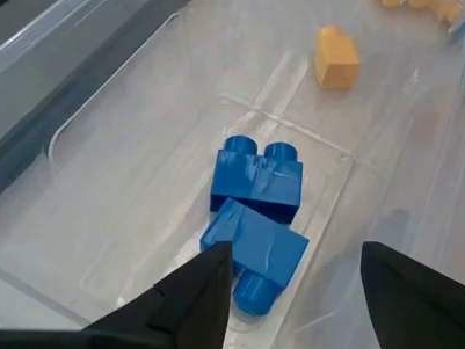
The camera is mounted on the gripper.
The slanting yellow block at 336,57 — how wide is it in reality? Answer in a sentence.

The slanting yellow block at 336,57 is roughly 1.6 inches across.

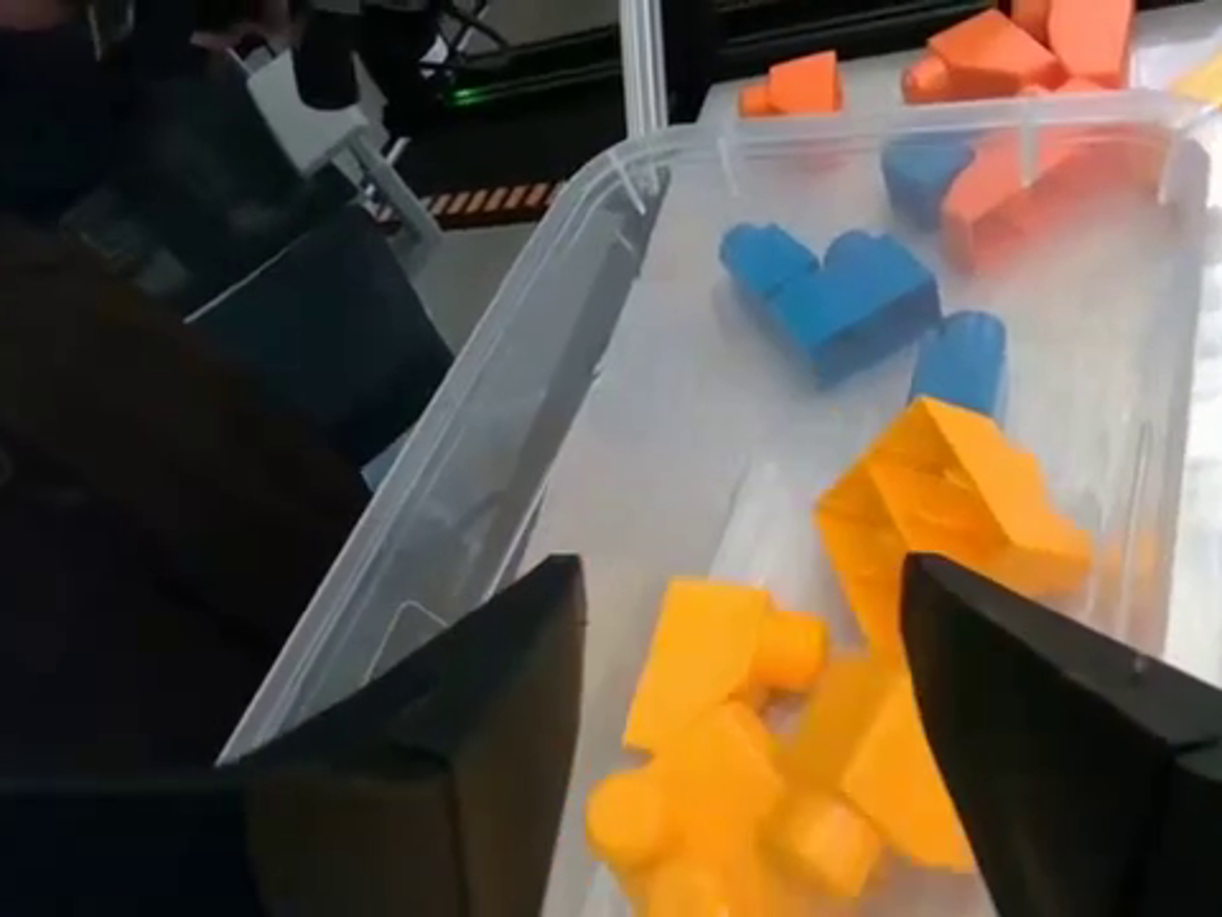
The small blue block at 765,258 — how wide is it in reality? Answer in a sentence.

The small blue block at 765,258 is roughly 1.3 inches across.

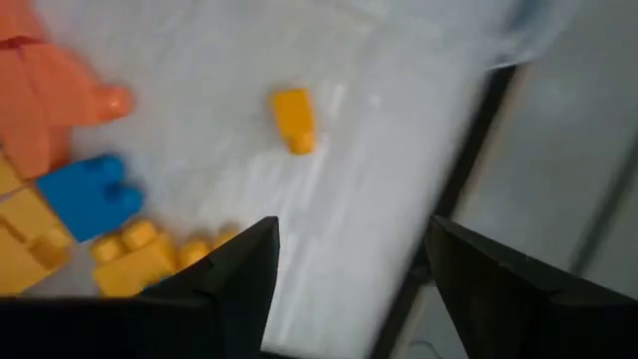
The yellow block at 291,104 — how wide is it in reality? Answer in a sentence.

The yellow block at 291,104 is roughly 1.2 inches across.

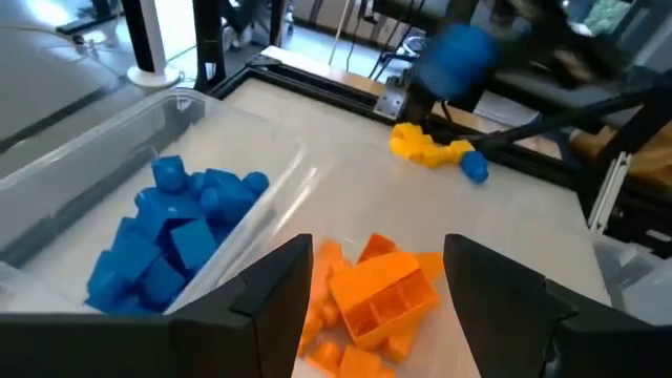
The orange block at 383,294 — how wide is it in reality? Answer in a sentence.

The orange block at 383,294 is roughly 3.7 inches across.

